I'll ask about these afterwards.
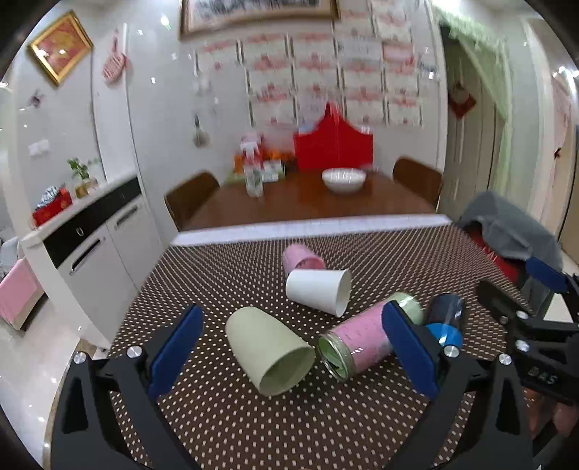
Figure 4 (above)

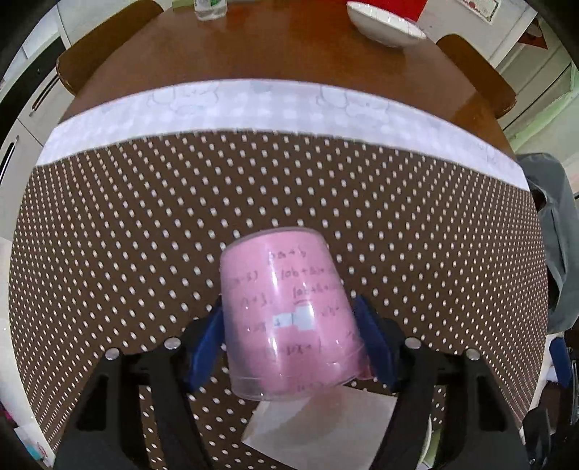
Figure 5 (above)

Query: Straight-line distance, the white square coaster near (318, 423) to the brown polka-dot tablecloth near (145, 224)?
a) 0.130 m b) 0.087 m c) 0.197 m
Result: c)
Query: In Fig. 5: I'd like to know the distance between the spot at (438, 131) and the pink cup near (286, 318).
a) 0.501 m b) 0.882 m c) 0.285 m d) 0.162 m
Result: c)
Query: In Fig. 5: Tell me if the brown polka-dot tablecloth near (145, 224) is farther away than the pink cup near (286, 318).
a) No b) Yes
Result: b)
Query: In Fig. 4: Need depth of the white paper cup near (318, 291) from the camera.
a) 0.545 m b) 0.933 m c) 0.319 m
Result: c)
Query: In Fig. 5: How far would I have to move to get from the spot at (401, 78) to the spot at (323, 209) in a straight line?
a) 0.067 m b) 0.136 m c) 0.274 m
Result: c)
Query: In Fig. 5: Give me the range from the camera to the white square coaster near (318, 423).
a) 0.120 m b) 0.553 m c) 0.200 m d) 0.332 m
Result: a)
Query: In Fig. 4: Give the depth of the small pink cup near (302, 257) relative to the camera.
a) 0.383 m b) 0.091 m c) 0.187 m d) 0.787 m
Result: a)
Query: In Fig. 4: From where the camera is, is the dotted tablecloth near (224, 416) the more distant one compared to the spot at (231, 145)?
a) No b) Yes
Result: a)
